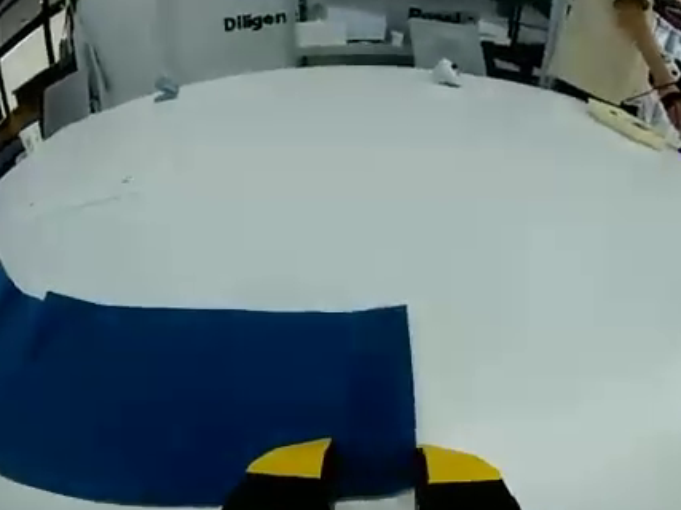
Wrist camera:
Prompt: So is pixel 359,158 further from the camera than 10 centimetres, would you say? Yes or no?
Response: yes

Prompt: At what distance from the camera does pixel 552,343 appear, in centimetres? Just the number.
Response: 14.5

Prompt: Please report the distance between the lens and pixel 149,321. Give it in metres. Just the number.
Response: 0.164

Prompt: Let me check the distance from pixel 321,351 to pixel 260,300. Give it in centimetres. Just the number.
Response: 4.9

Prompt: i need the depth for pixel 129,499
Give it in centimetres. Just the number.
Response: 9.3

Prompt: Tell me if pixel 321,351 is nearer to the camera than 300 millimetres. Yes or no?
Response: yes

